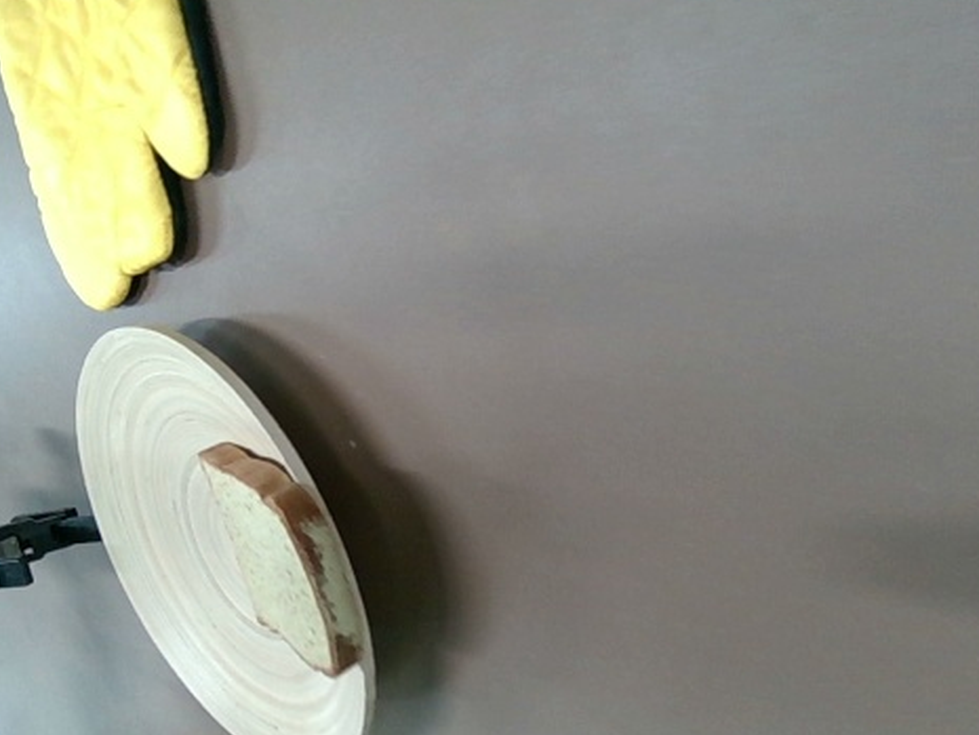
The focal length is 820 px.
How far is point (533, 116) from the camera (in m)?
0.28
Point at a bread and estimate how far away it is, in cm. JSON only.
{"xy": [285, 542], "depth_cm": 37.2}
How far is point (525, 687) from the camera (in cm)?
39.6
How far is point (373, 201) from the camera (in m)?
0.35
